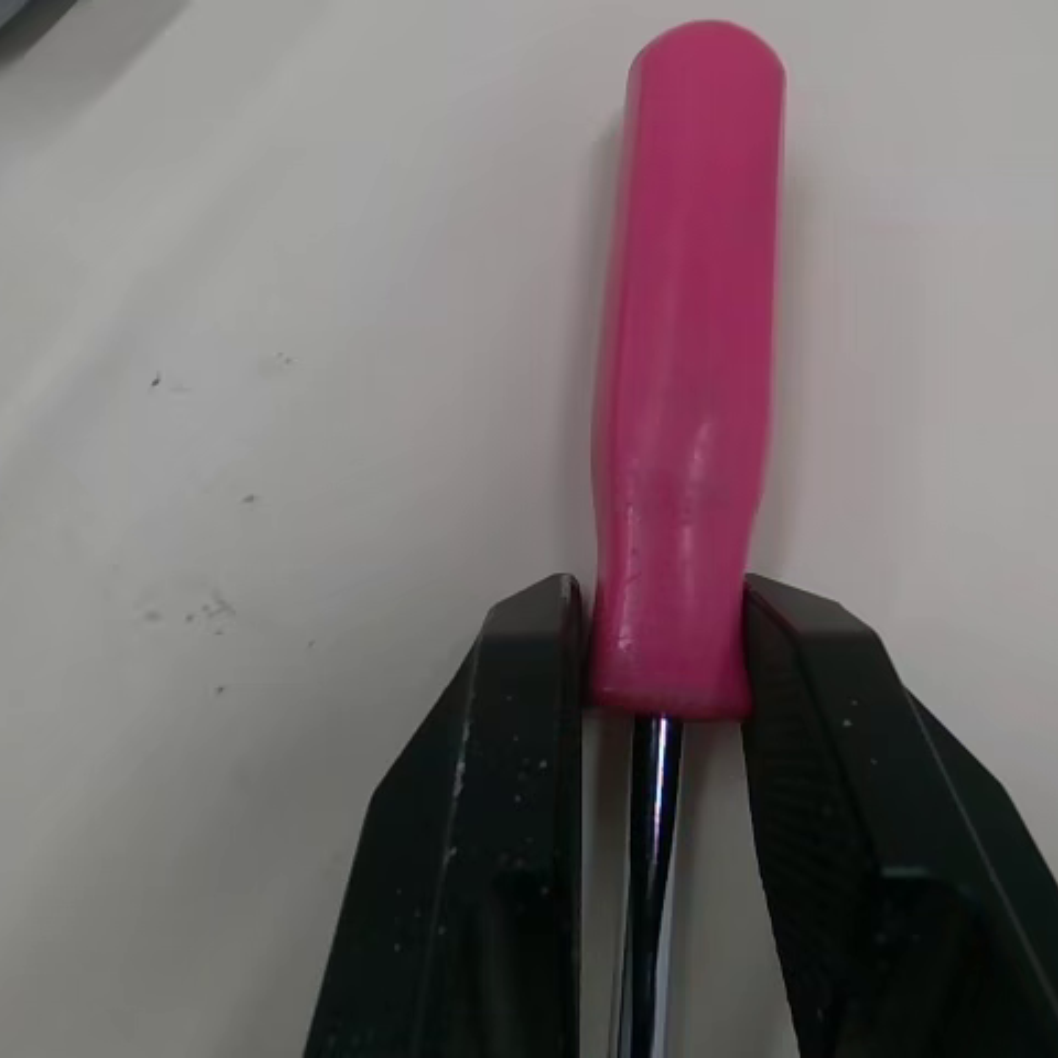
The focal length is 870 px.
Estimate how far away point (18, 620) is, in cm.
10.2
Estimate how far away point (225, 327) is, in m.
0.113
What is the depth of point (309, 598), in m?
0.104
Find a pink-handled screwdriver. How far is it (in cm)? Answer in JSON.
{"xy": [686, 333], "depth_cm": 9.4}
